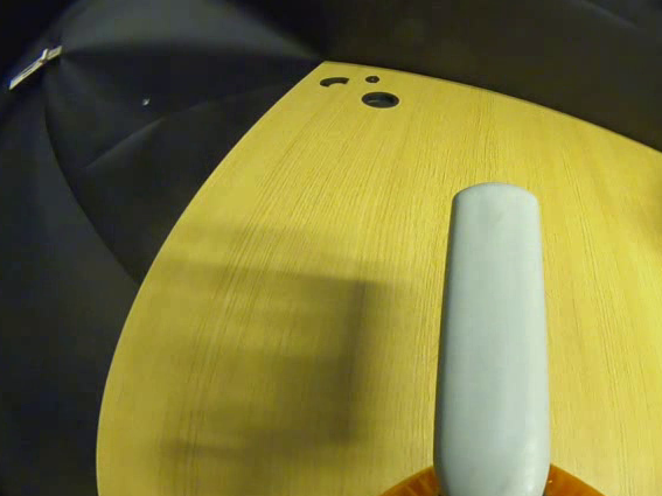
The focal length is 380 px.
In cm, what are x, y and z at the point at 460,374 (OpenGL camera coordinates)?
(3.8, -4.4, -10.2)

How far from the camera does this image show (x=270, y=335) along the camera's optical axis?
27.0 cm

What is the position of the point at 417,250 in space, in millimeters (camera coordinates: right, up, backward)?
(74, -2, -317)

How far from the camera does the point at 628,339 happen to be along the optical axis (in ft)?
0.821

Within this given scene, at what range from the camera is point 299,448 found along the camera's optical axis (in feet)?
0.709

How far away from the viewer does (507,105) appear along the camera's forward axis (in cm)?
50.1

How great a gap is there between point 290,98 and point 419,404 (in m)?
0.457

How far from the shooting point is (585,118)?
19.02 inches

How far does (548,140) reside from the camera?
44.5 centimetres

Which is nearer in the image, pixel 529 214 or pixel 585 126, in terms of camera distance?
pixel 529 214

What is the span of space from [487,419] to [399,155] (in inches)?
14.17

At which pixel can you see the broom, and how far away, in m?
(494, 337), 0.104 m

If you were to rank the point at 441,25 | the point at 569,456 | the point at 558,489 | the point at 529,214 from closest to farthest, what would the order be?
the point at 558,489
the point at 529,214
the point at 569,456
the point at 441,25

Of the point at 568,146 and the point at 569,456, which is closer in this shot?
the point at 569,456

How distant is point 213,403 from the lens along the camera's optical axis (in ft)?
0.782

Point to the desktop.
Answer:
[301,337]

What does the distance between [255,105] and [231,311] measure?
447 millimetres

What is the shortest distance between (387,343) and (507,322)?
0.546 feet

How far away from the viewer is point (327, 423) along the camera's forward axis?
22.7 cm
